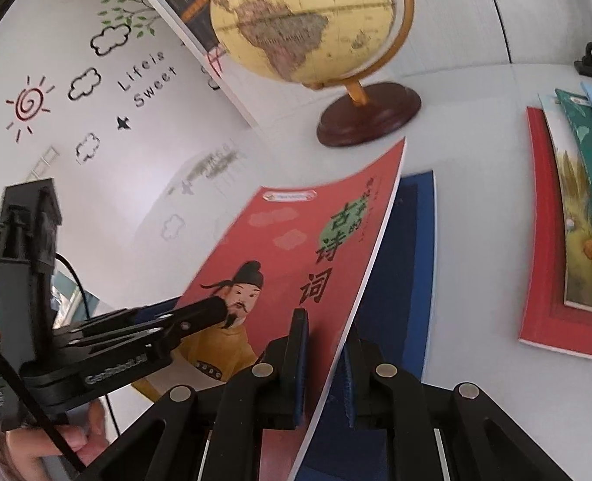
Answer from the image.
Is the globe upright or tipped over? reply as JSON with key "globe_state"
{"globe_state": "upright"}
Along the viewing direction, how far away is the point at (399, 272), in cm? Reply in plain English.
The point at (399, 272) is at a depth of 15.1 cm.
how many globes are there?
one
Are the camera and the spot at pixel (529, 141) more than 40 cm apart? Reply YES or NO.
NO
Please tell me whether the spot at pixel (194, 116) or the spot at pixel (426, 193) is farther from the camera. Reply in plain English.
Between the spot at pixel (194, 116) and the spot at pixel (426, 193), the one lying at greater depth is the spot at pixel (194, 116).
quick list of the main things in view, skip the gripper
globe, books, cloud and sun drawings, a hand
